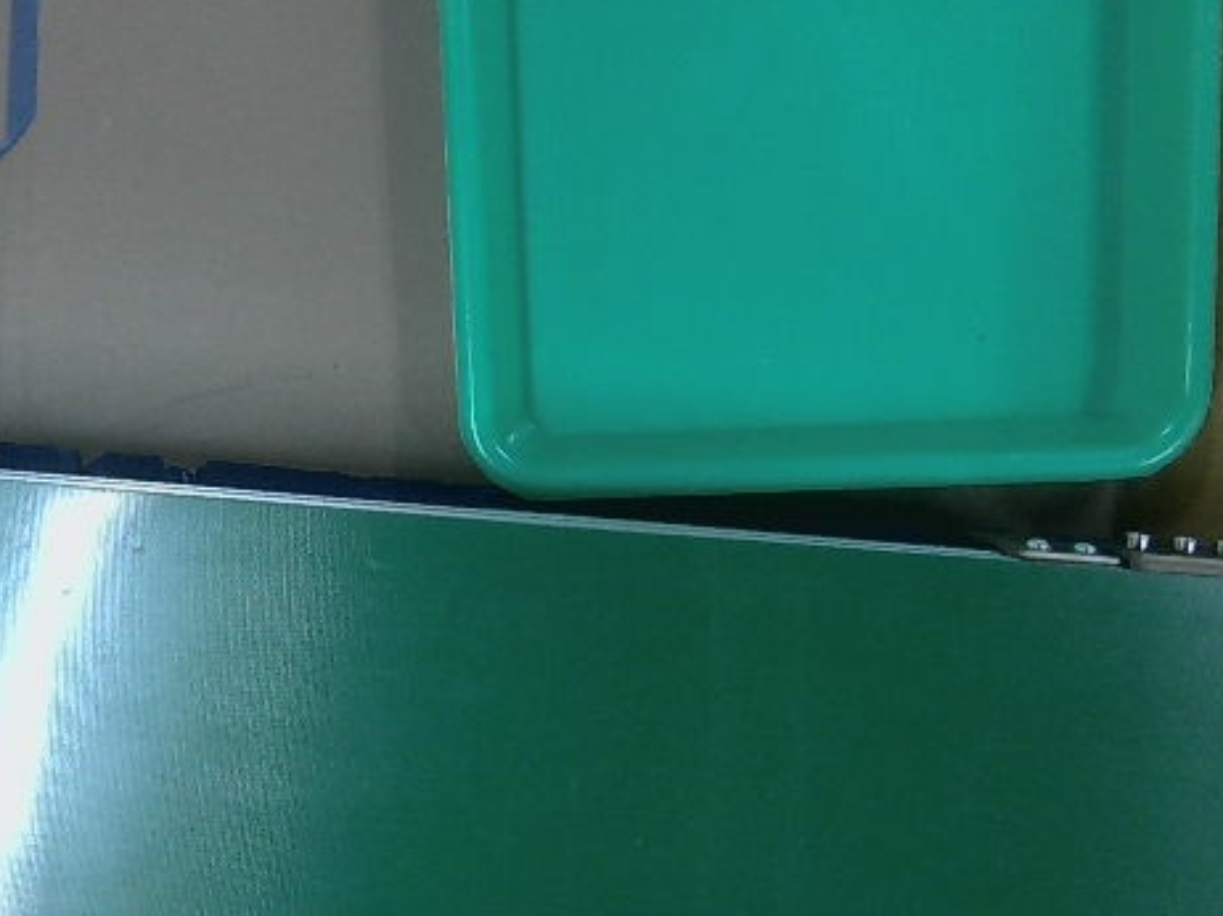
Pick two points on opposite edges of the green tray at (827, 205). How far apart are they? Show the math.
Actual size ≈ 24.9 cm
Edges: (451, 207), (1213, 207)
Size in the image = 1213 − 451 = 762 px
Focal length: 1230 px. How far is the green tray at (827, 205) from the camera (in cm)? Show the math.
Distance from the camera = focal length × actual size / size in the image = 1230 × 24.9 / 762 = 40.2 cm
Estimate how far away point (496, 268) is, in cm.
41.4
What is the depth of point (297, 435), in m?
0.439
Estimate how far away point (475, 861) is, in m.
0.391
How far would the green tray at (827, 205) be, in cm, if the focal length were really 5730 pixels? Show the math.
Distance from the camera = focal length × actual size / size in the image = 5730 × 24.9 / 762 = 187.2 cm
